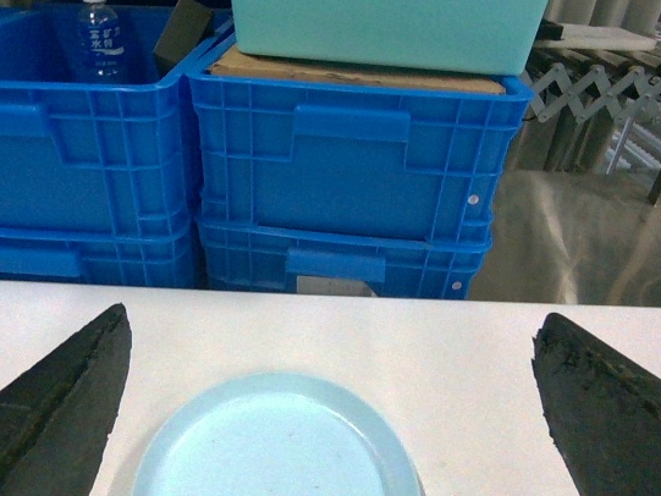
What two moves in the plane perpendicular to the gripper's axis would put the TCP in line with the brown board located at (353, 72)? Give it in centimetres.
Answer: 4.8 cm right / 5.1 cm down
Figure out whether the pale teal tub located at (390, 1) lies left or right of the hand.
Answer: right
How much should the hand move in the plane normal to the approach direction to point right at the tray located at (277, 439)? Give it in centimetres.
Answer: 1.9 cm left / 25.0 cm down
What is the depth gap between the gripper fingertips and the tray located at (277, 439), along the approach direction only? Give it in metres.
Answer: 0.149 m
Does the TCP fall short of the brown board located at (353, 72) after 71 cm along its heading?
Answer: no
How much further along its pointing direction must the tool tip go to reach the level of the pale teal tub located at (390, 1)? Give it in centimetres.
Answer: 42.2 cm
